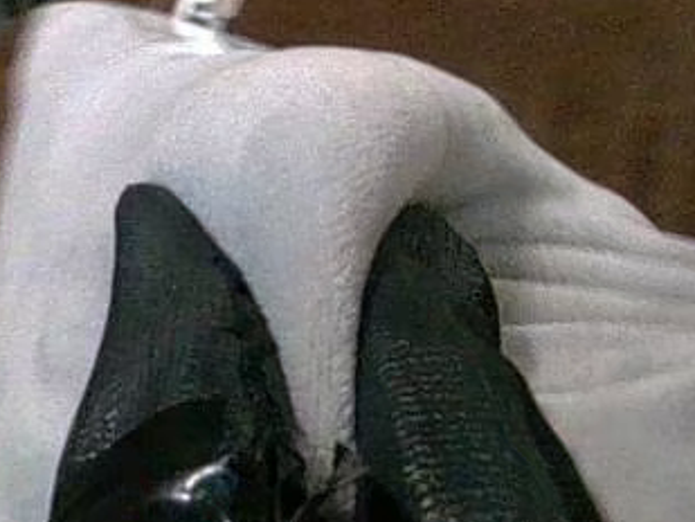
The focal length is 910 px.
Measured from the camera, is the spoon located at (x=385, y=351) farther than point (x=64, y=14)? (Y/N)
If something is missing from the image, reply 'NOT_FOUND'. NOT_FOUND
